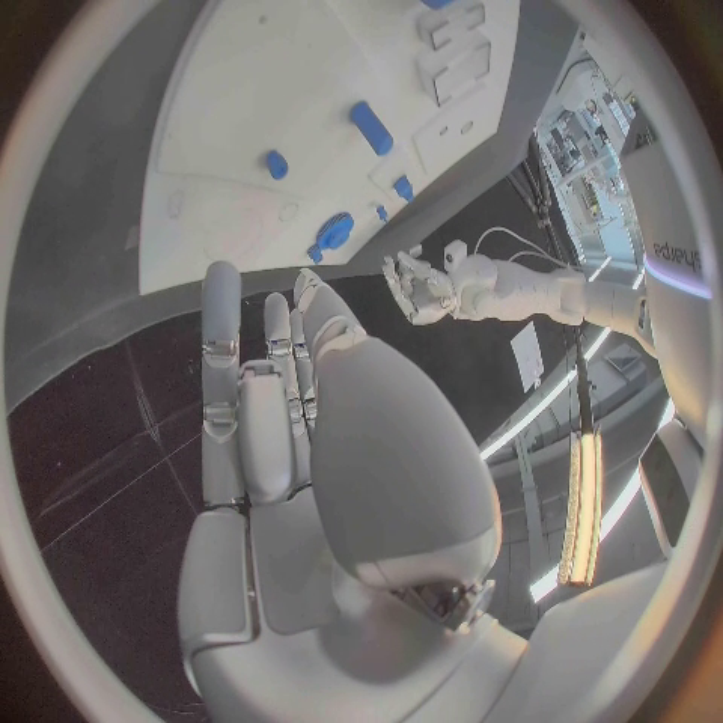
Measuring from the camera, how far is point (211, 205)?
0.123 m

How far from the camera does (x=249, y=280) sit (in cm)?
26.4

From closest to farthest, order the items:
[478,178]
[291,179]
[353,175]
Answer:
[291,179] → [353,175] → [478,178]

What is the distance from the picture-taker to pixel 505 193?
0.532m

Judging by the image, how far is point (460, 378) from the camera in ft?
3.427

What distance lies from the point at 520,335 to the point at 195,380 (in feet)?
5.233

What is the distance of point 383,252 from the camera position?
0.575 m

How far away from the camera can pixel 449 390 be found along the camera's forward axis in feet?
3.472

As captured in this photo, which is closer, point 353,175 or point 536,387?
point 353,175

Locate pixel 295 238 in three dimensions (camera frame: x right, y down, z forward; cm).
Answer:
(-7.9, -13.1, 24.8)

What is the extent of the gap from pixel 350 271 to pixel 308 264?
0.238 meters

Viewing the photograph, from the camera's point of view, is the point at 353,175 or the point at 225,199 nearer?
the point at 225,199

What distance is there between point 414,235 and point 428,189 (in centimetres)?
29.5

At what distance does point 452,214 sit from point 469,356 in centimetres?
63.1

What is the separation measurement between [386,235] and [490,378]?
0.960 metres

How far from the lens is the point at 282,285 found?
1.151 feet

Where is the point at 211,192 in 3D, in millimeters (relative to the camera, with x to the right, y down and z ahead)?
(-110, -104, 113)

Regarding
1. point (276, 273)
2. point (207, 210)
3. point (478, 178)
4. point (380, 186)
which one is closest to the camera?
point (207, 210)

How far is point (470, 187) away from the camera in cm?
44.4

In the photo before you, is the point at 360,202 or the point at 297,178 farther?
the point at 360,202

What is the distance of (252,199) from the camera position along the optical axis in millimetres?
148

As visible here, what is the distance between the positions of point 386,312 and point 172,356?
0.952 meters

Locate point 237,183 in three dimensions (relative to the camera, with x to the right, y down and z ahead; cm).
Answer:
(-9.4, -11.4, 12.3)
